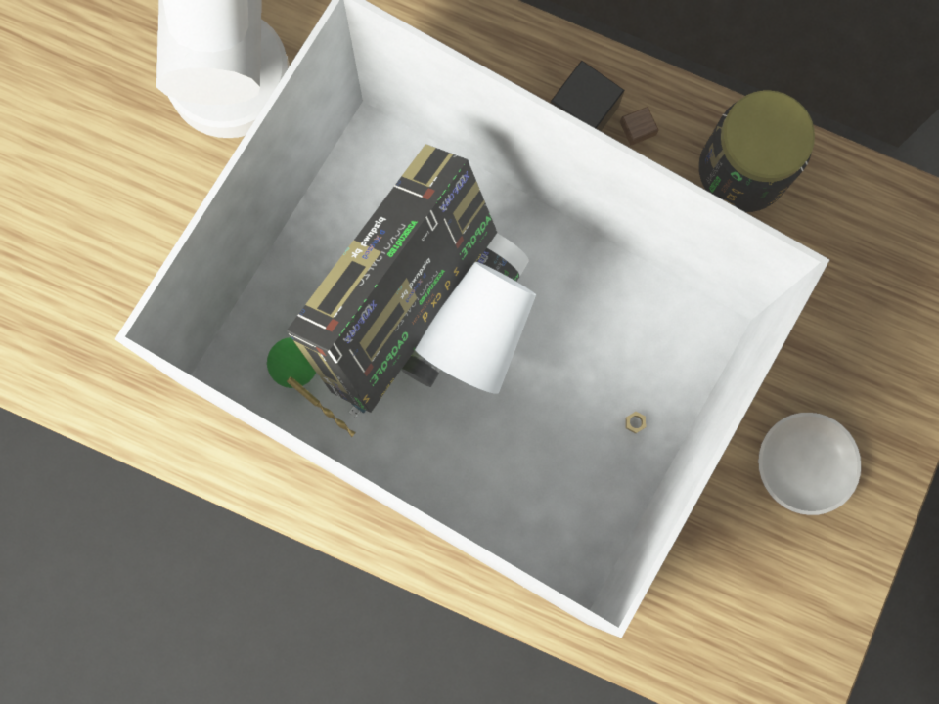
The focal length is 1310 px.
The 3D distance between the ball at 289,364 and the cup at 478,328 comes to 0.18 m.
The 3D distance between the spot at pixel 199,443 and the box at 394,278 comes to 0.27 m.
The 3D distance between the block at 589,96 and the spot at pixel 178,44 comes to 0.34 m.
The 3D distance between the spot at pixel 521,378 and the spot at pixel 92,179 comes to 0.41 m.
